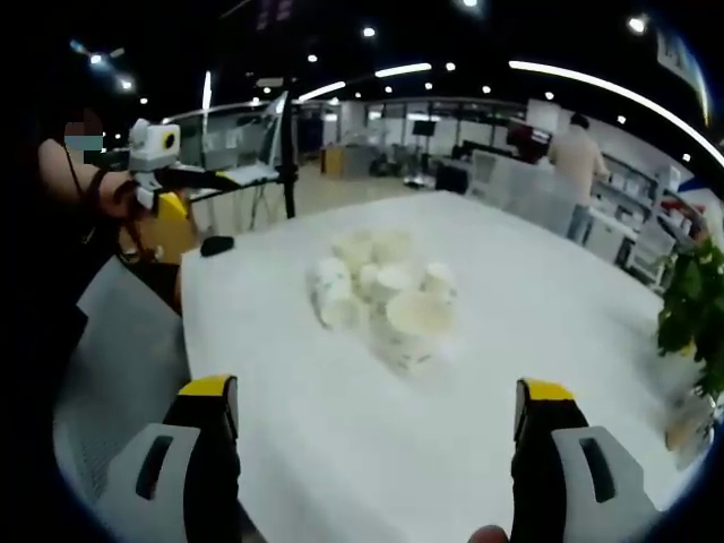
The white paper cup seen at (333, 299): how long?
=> 10.6cm
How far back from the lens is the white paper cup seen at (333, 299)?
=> 32.1cm
